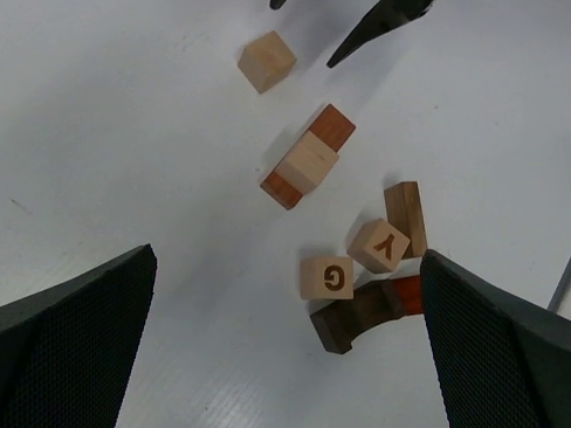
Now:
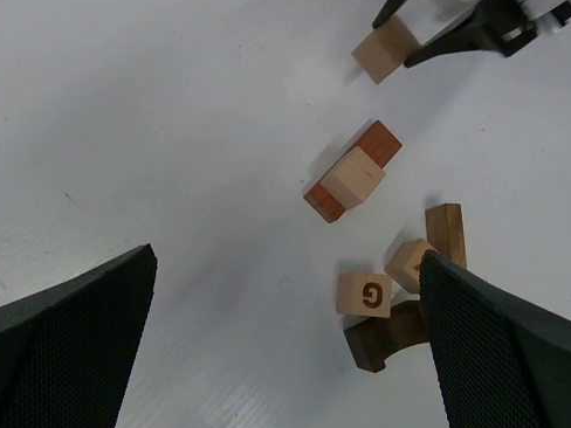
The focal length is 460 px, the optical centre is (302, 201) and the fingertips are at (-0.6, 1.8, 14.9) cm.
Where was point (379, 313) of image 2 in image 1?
[342, 295]
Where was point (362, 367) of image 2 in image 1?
[329, 350]
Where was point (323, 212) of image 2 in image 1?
[281, 199]
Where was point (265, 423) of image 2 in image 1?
[236, 414]
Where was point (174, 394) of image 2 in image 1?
[142, 393]
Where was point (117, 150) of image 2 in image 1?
[63, 152]
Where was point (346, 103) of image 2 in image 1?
[298, 89]
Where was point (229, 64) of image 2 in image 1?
[175, 57]
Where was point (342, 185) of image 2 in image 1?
[297, 171]
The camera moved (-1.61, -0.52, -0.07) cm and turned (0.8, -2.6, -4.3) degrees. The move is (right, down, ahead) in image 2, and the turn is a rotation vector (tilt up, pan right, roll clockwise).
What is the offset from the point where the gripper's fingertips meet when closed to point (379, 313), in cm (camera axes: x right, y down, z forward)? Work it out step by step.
In image 1: (342, 295)
Lens distortion: small
With the camera's turn undone = (342, 295) rotated by (-0.8, 2.6, 4.3) degrees = (356, 306)
Shift in x = 356 - 379 = -23 px
Pixels from centre = 356 - 302 = 54 px
Depth = (focal length * move right - pixels from centre * move ahead) / shift = (460 * (-1.61) - 54 * (-0.07)) / (-23) = (-740.6 - (-3.78)) / (-23) = -736.82 / (-23) = 32.0 cm
Right of the camera = (x - centre x) * depth / focal length = (379 - 302) * 32.0 / 460 = 5.4 cm
Down from the camera = (y - centre y) * depth / focal length = (313 - 201) * 32.0 / 460 = 7.8 cm
Offset = (right, down, depth) - fingertips = (5.4, 7.8, 32.0) - (-0.6, 1.8, 14.9) = (6.0, 6.0, 17.1) cm
Would closing now pinch that exact spot? no
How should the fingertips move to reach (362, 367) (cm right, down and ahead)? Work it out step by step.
In image 1: (329, 350)
Lens distortion: small
With the camera's turn undone = (329, 350) rotated by (-0.8, 2.6, 4.3) degrees = (339, 360)
Shift in x = 339 - 362 = -23 px
Pixels from centre = 339 - 302 = 37 px
Depth = (focal length * move right - pixels from centre * move ahead) / shift = (460 * (-1.61) - 37 * (-0.07)) / (-23) = (-740.6 - (-2.59)) / (-23) = -738.01 / (-23) = 32.1 cm
Right of the camera = (x - centre x) * depth / focal length = (362 - 302) * 32.1 / 460 = 4.2 cm
Down from the camera = (y - centre y) * depth / focal length = (367 - 201) * 32.1 / 460 = 11.6 cm
Offset = (right, down, depth) - fingertips = (4.2, 11.6, 32.1) - (-0.6, 1.8, 14.9) = (4.8, 9.8, 17.2) cm
Would closing now pinch that exact spot? no
